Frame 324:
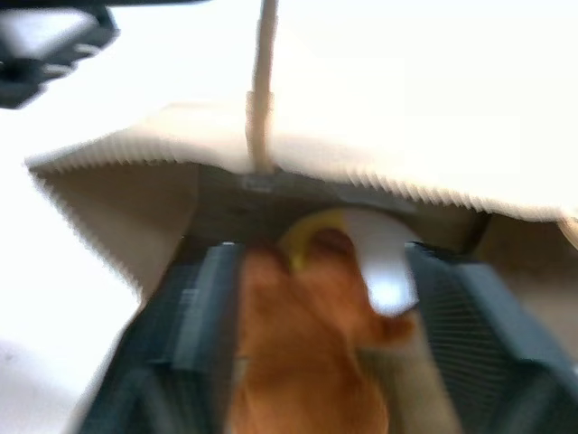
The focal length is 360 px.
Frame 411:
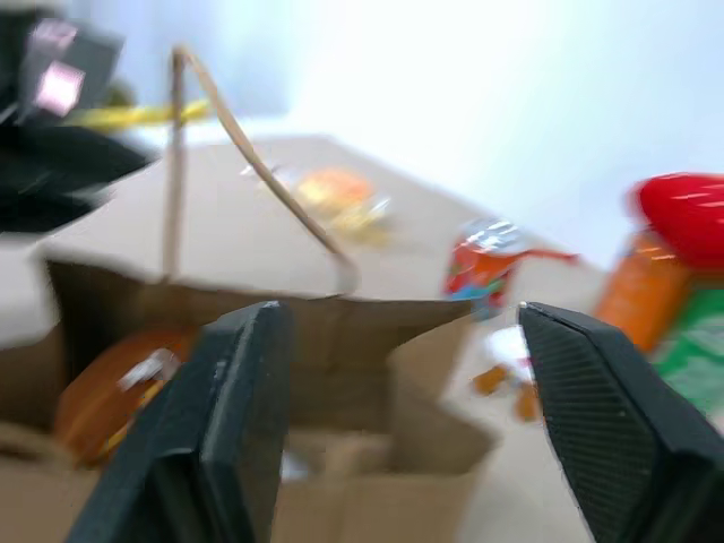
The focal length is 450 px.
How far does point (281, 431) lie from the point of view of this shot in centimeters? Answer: ~7.8 centimeters.
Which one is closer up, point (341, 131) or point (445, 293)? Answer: Point (445, 293).
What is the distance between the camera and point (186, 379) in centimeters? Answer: ~6.5 centimeters.
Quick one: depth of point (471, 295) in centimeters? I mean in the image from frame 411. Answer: ~41.8 centimeters.
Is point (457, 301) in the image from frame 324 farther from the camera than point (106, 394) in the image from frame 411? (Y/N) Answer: N.
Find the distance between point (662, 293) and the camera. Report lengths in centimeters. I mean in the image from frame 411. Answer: ~31.1 centimeters.
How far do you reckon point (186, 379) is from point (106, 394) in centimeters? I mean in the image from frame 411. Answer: ~18.6 centimeters.
